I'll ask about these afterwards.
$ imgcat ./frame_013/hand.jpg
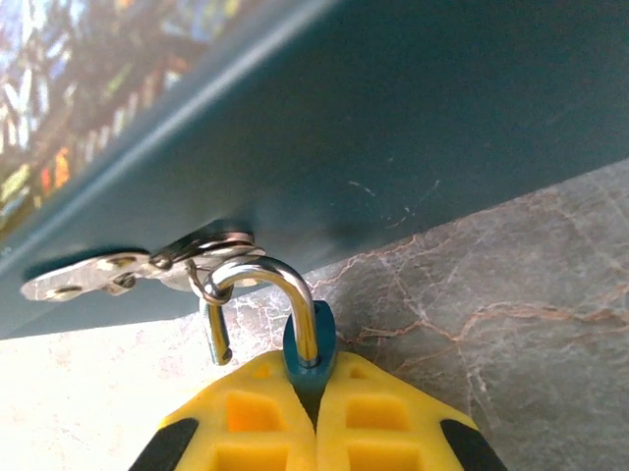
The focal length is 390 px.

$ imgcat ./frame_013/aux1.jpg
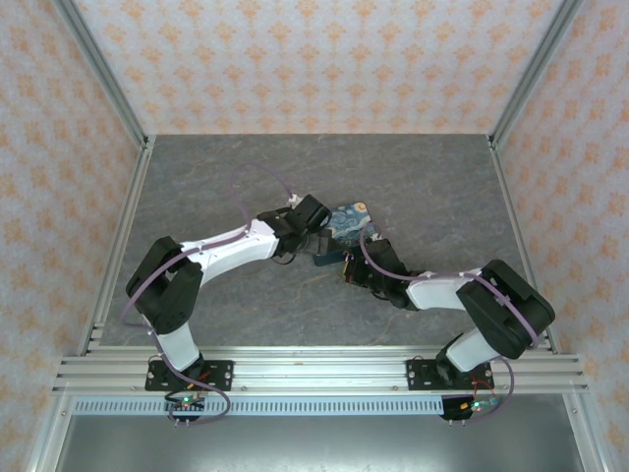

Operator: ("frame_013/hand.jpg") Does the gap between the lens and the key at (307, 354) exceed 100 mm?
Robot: No.
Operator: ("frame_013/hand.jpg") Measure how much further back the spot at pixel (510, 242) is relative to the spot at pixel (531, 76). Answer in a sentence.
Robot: Relative to the camera, the spot at pixel (510, 242) is deeper than the spot at pixel (531, 76) by 38 mm.
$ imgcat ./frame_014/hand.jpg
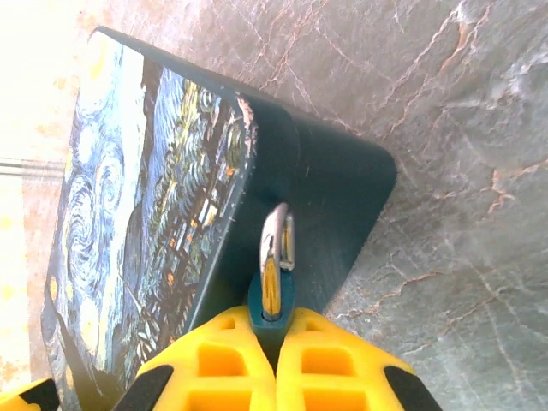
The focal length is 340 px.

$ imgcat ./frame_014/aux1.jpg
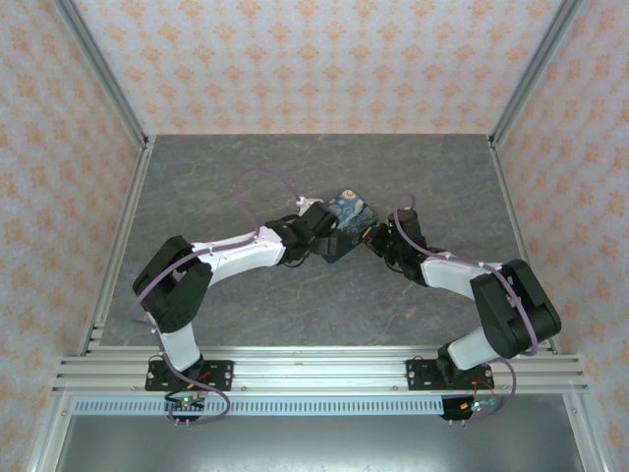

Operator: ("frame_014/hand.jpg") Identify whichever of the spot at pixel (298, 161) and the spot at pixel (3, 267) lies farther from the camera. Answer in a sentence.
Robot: Comparing how far the spot at pixel (298, 161) and the spot at pixel (3, 267) are from the camera, the farther is the spot at pixel (3, 267).
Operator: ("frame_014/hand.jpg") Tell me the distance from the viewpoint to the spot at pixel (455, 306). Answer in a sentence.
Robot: The spot at pixel (455, 306) is at a depth of 110 mm.
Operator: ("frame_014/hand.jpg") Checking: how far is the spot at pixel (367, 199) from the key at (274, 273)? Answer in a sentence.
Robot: In the real scene, the spot at pixel (367, 199) and the key at (274, 273) are separated by 55 mm, point to point.
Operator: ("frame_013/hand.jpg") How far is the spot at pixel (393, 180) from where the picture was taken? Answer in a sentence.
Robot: The spot at pixel (393, 180) lies at roughly 62 mm from the camera.
